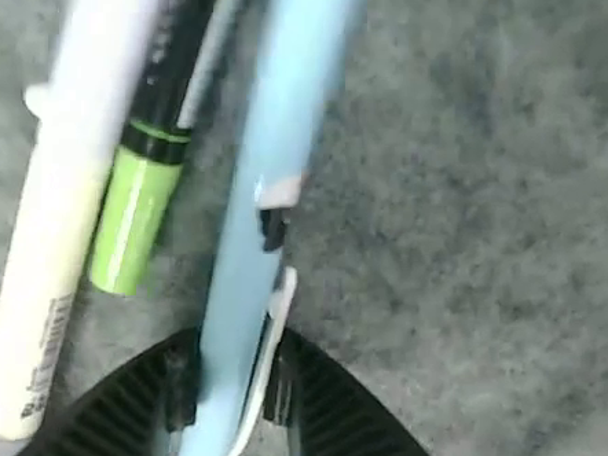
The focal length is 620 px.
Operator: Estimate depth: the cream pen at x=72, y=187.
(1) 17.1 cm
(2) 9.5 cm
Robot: 2
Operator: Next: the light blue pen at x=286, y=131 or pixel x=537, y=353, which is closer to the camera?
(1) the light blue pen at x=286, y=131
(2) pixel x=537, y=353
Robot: 1
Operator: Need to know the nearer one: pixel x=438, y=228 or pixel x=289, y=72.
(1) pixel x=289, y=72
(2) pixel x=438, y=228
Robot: 1
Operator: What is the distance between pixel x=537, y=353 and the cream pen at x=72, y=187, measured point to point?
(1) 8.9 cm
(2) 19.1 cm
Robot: 1
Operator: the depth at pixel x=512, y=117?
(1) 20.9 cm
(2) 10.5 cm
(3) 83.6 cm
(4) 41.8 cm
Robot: 2
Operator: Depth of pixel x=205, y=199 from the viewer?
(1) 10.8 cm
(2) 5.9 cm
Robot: 1
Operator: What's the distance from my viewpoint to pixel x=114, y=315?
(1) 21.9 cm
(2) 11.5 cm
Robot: 2
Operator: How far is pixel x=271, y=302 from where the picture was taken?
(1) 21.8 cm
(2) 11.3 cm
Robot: 2
